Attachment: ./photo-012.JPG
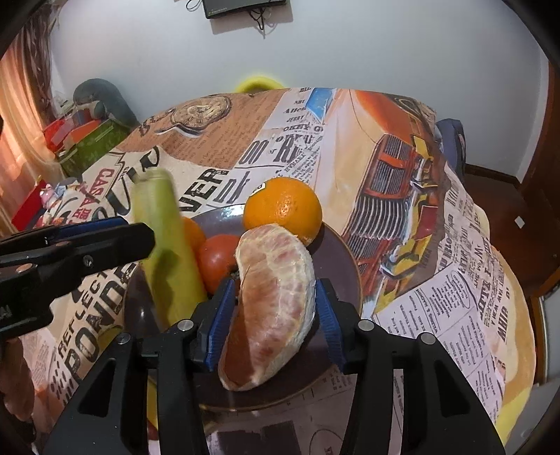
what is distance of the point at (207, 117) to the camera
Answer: Around 37.6 cm.
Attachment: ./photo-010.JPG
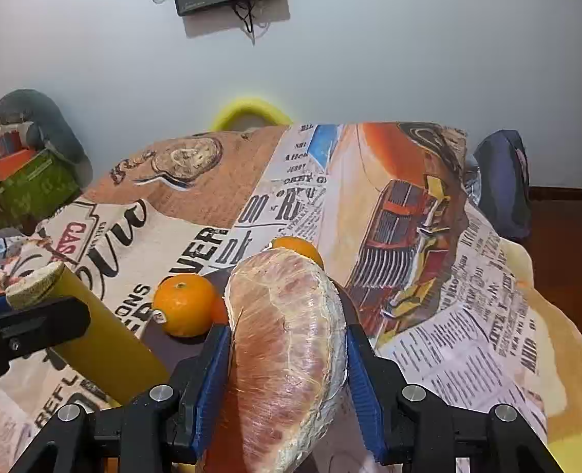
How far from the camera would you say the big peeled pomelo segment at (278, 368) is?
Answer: Around 9.8 cm.
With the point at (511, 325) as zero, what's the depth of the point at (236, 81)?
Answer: Around 95.4 cm.
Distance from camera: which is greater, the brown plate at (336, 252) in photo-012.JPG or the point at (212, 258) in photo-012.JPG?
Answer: The brown plate at (336, 252) in photo-012.JPG.
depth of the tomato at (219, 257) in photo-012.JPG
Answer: Around 14.2 cm.
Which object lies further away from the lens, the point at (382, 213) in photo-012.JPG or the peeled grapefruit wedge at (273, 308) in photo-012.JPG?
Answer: The point at (382, 213) in photo-012.JPG.
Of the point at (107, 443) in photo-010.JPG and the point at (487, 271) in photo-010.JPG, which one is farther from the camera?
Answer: The point at (487, 271) in photo-010.JPG.
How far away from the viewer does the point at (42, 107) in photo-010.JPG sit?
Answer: Around 109.4 cm.
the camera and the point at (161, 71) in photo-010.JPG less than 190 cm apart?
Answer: Yes.
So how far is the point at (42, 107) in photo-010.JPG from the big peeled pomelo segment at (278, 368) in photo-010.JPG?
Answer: Around 170.0 cm.
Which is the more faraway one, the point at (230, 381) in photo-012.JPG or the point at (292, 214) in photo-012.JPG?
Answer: The point at (292, 214) in photo-012.JPG.
